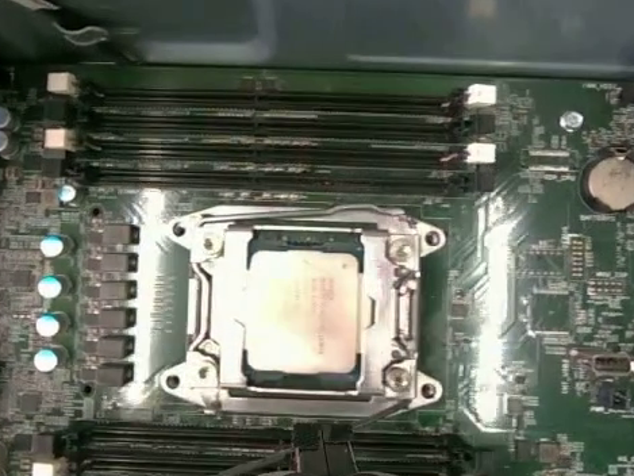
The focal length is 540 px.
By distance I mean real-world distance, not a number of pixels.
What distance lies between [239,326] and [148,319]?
0.04 meters

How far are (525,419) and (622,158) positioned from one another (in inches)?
4.03

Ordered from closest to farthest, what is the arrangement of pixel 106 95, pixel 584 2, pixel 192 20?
pixel 584 2
pixel 192 20
pixel 106 95

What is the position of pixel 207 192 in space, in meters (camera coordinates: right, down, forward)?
(-0.041, -0.017, 0.199)

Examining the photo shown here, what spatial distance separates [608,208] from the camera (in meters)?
0.20

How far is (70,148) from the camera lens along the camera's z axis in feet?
0.60

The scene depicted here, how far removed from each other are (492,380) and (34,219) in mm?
181

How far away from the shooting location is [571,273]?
204mm

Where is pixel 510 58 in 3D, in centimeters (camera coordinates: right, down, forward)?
(7.0, -6.5, 19.8)

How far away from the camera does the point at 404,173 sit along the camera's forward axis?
0.660ft

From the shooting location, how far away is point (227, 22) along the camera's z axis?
175mm

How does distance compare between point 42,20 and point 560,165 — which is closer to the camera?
point 42,20

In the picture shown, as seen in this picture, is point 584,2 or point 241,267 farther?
point 241,267

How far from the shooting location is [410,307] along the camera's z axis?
19.5cm

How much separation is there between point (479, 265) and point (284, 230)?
0.07 metres

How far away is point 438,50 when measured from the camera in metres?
0.19

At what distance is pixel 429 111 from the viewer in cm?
20.2

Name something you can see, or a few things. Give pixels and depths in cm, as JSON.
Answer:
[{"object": "green motherboard", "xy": [560, 317], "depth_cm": 20.3}]
